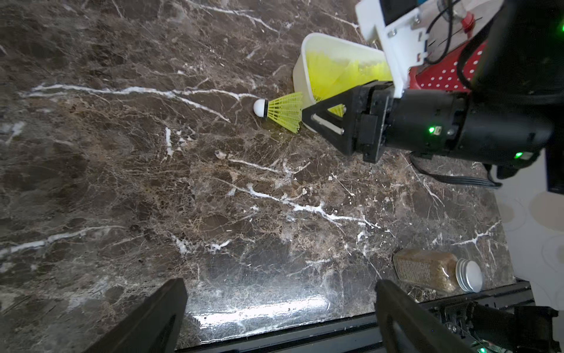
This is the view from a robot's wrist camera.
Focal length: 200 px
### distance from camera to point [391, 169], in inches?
17.5 in or so.

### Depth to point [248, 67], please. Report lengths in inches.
Roughly 14.0 in from the viewpoint.

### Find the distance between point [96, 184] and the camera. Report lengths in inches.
That's 9.3 in.

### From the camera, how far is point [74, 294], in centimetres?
I'd say 21.0 cm.

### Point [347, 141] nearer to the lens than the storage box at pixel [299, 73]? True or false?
True.

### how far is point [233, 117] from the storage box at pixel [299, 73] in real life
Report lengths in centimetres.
The distance is about 13.6 cm.

